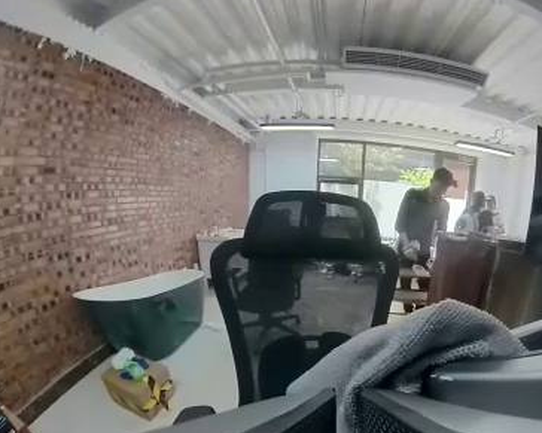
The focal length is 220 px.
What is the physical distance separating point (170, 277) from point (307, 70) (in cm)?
238.0

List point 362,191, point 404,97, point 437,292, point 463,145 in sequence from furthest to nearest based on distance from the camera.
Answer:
1. point 362,191
2. point 463,145
3. point 404,97
4. point 437,292

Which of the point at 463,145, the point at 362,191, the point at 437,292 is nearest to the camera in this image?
the point at 437,292

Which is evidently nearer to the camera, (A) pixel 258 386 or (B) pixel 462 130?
(A) pixel 258 386

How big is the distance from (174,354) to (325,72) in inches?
110.98

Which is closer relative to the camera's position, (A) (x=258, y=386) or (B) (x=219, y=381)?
(A) (x=258, y=386)

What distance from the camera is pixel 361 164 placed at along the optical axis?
410.0cm

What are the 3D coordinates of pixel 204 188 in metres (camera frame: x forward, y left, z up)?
(3.297, 0.913, 0.396)

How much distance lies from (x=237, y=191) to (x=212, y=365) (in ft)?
10.265

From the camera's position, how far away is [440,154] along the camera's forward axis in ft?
11.701

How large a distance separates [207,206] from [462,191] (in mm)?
4535

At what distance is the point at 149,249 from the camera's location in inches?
91.64

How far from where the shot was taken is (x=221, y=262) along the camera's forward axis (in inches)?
21.75

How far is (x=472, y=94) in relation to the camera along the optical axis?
5.274ft

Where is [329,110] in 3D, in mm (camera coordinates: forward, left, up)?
(3641, -873, 1791)

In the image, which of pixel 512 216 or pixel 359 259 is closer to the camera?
pixel 359 259

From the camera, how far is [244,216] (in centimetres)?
448.3

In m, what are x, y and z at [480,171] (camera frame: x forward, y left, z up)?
(3.158, -3.859, 1.125)

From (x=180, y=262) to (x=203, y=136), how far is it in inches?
65.97

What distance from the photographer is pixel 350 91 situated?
2386mm

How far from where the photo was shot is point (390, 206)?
387.4cm

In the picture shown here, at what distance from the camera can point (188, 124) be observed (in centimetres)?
289.4

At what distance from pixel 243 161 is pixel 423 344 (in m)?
4.531
